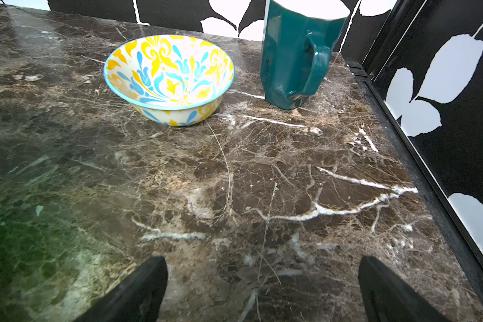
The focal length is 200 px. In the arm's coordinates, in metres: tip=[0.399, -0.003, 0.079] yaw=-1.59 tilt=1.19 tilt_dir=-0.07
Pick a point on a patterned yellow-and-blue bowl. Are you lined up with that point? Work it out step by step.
Patterned yellow-and-blue bowl: pixel (169, 79)
Spot straight below the gripper: (249, 288)
Gap right in the picture ≈ -0.111 m
Gap up in the picture ≈ 0.196 m
Picture right, in the arm's axes = (cos(yaw), sin(yaw)) = (cos(-1.59), sin(-1.59)) = (-0.019, -1.000)
Picture up, in the arm's axes = (-sin(yaw), cos(yaw)) = (1.000, -0.019)
Move = gap right × picture right + gap up × picture up = -0.111 × (-0.019, -1.000) + 0.196 × (1.000, -0.019) = (0.198, 0.107) m
Target = tip + move = (0.399, -0.003) + (0.198, 0.107) = (0.597, 0.104) m
Distance to move = √(0.198² + 0.107²) = 0.225 m
Lined up (within 0.02 m)? 0.225 ≥ 0.02, so no
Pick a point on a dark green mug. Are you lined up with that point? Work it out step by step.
Dark green mug: pixel (295, 54)
Spot straight below the gripper: (249, 288)
Gap right in the picture ≈ 0.031 m
Gap up in the picture ≈ 0.175 m
Picture right, in the arm's axes = (cos(yaw), sin(yaw)) = (cos(-1.59), sin(-1.59)) = (-0.019, -1.000)
Picture up, in the arm's axes = (-sin(yaw), cos(yaw)) = (1.000, -0.019)
Move = gap right × picture right + gap up × picture up = 0.031 × (-0.019, -1.000) + 0.175 × (1.000, -0.019) = (0.174, -0.034) m
Target = tip + move = (0.399, -0.003) + (0.174, -0.034) = (0.573, -0.037) m
Distance to move = √(0.174² + (-0.034)²) = 0.177 m
Lined up (within 0.02 m)? 0.177 ≥ 0.02, so no
